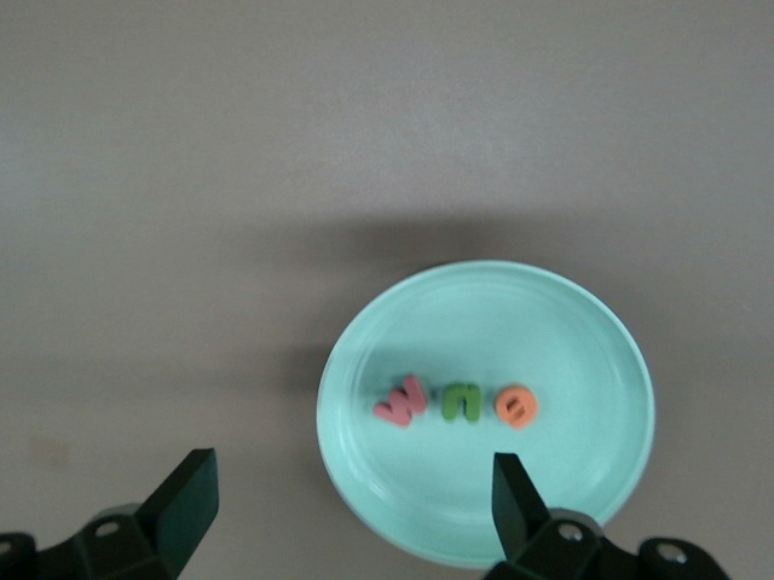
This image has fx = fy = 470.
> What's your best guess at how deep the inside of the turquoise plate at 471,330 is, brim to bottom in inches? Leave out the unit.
1
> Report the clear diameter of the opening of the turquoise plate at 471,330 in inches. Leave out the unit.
7
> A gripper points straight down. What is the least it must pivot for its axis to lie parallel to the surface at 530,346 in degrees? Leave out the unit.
88
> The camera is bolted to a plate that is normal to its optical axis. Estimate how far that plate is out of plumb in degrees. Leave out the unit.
77
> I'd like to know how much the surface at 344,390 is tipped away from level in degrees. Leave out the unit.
42
